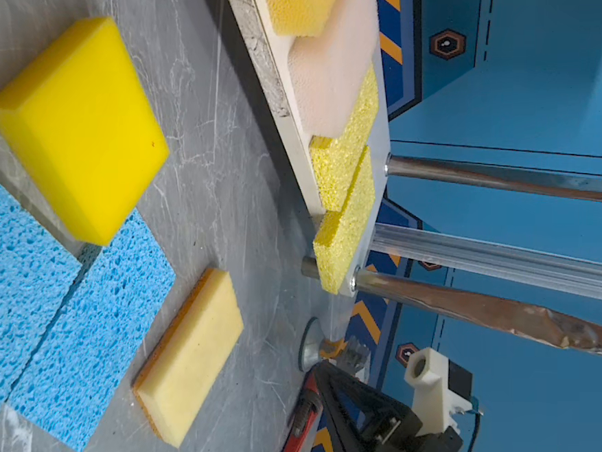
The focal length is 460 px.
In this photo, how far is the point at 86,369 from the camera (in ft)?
0.801

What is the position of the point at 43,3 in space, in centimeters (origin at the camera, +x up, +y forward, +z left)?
(9.9, 19.4, 12.2)

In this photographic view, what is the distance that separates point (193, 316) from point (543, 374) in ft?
2.465

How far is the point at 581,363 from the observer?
0.910 meters

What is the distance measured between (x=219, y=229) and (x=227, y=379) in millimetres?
155

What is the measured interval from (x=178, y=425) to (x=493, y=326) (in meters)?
0.359

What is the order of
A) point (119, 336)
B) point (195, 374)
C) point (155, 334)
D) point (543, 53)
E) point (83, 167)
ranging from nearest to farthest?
point (83, 167) → point (119, 336) → point (155, 334) → point (195, 374) → point (543, 53)

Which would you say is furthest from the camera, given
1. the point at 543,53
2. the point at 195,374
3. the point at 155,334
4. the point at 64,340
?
the point at 543,53

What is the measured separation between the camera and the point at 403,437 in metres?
0.409

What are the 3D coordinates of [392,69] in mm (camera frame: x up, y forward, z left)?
(216, 726, -124)

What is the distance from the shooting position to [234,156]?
396mm

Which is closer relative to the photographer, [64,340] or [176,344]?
[64,340]

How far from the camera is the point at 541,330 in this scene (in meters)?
0.537

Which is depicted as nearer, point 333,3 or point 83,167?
point 83,167

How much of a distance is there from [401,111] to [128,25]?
1.963 feet

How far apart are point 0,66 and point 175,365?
220mm

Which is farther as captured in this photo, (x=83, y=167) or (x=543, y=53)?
(x=543, y=53)

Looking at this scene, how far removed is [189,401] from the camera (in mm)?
350

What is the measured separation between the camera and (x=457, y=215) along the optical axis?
0.968 meters

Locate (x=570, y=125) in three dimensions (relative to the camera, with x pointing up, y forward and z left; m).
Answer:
(0.129, 0.732, -0.348)

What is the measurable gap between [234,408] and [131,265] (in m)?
0.274

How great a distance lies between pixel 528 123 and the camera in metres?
0.746

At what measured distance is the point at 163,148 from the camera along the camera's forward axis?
25.9 centimetres
